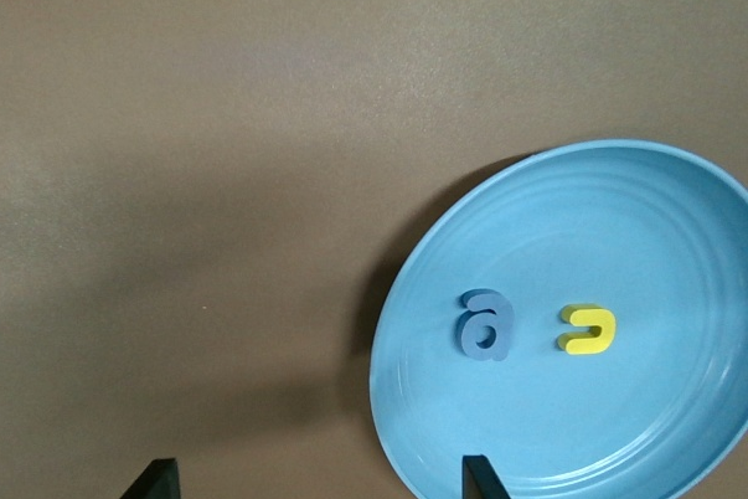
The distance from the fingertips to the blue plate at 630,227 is 0.17 meters.
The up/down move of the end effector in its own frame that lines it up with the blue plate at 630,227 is 0.08 meters up.
